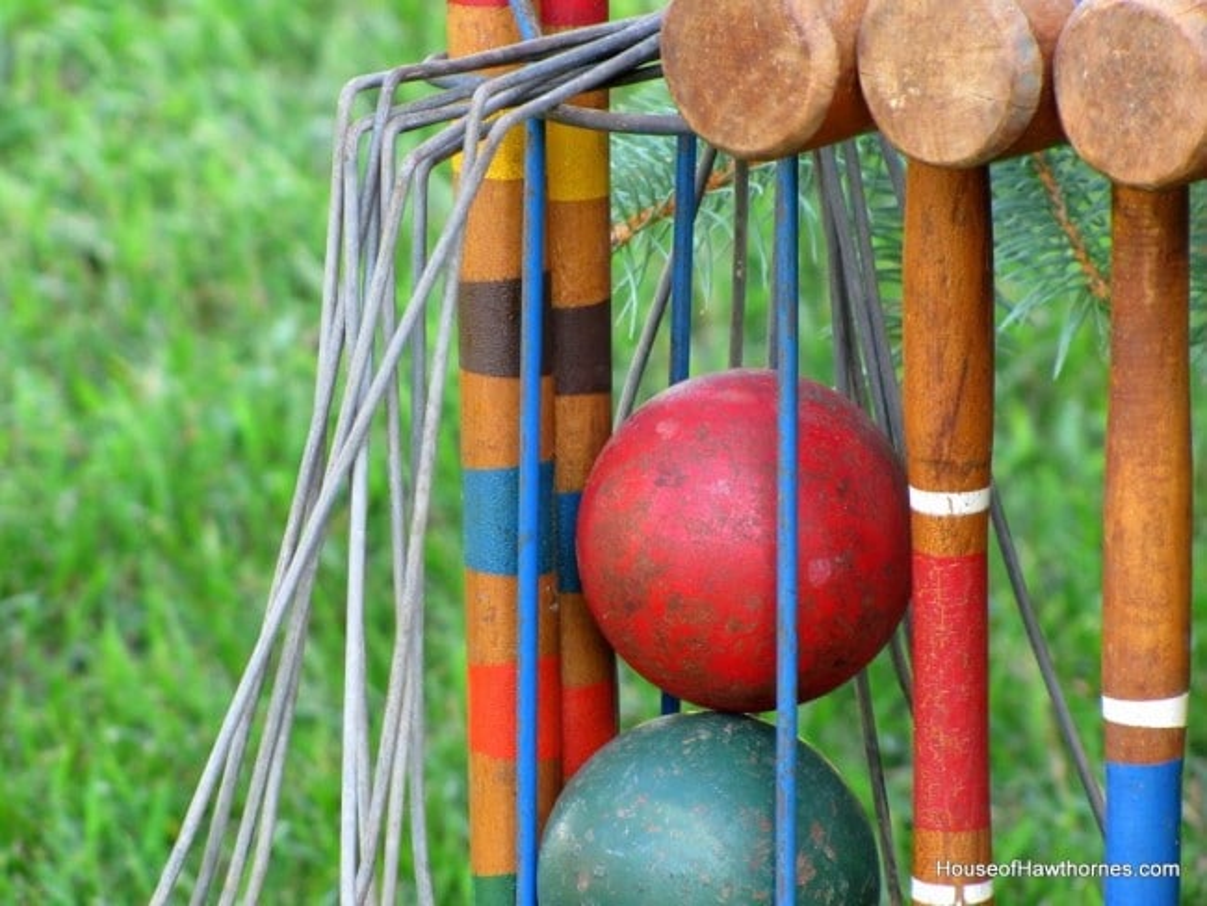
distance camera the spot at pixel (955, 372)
I'd say 75.0 centimeters.
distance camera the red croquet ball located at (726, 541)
I'd say 78.1 centimeters.
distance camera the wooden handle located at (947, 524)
I'd say 76.3 centimeters.
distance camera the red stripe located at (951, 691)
I'd say 76.8 centimeters.
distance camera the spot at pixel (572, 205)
I'd say 82.8 centimeters.
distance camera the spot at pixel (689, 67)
I'd say 74.9 centimeters.
